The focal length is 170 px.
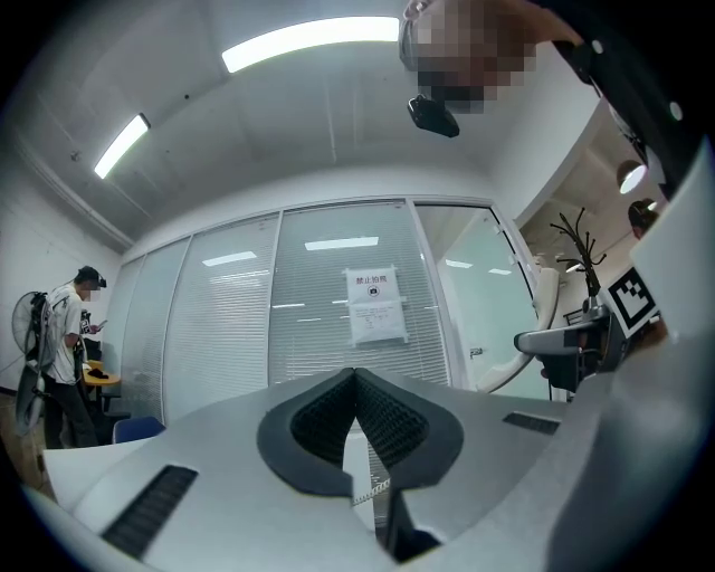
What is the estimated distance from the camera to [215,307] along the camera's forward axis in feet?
3.430

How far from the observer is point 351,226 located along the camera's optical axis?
124.7cm

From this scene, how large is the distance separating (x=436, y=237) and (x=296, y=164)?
5.562 feet

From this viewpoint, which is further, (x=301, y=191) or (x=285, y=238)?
(x=301, y=191)

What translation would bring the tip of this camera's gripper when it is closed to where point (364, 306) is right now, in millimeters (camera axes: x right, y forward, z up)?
(61, 887, -75)

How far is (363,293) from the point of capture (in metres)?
1.027

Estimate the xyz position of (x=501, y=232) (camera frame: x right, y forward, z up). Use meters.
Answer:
(1.386, 1.242, 0.492)

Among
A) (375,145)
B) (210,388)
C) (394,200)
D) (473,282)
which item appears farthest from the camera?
(375,145)

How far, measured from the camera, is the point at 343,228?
1242 mm

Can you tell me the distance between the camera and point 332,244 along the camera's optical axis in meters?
1.188

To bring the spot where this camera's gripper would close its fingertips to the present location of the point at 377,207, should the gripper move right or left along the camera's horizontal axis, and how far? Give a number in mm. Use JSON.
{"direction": "right", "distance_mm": 191}

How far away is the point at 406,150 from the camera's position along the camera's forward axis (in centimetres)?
166.5

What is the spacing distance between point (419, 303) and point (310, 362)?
0.748m

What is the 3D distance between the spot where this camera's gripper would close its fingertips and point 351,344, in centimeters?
87.0

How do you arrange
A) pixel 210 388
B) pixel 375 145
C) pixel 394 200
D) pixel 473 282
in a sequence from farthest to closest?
pixel 375 145 → pixel 394 200 → pixel 473 282 → pixel 210 388

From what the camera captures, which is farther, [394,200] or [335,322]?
[394,200]

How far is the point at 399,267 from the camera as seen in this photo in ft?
3.613

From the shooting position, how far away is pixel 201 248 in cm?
127.7

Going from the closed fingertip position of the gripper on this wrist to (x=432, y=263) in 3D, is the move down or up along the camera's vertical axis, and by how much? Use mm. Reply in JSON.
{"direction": "up", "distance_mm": 208}

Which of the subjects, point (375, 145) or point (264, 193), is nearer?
point (264, 193)

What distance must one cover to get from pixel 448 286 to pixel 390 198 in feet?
2.850

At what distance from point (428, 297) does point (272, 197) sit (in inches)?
64.14

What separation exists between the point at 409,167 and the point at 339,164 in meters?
0.751

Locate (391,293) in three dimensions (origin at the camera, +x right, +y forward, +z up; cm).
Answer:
(23.8, 102.5, -4.9)

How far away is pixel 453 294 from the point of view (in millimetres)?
1154

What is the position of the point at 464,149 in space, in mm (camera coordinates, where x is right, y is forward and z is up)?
(1562, 1724, 1921)

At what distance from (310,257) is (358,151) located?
1.522 meters
